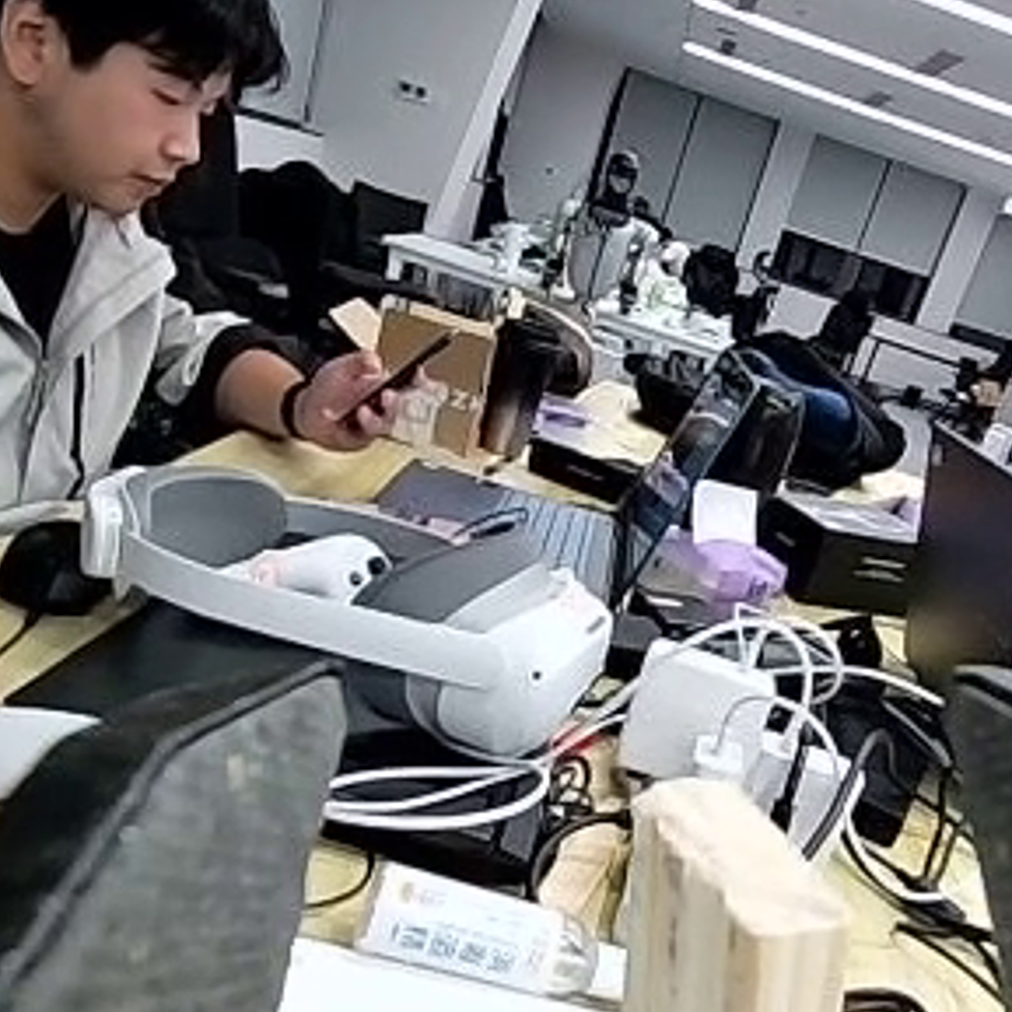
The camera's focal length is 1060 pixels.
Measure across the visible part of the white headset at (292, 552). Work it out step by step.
Real size ≈ 28.7 cm
Edges: (116, 473), (589, 686)
Size in the image = √((589 − 116)² + (686 − 473)²) = 519 px
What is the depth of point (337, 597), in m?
0.64
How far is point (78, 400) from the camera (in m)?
0.96
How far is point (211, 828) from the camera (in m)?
0.07
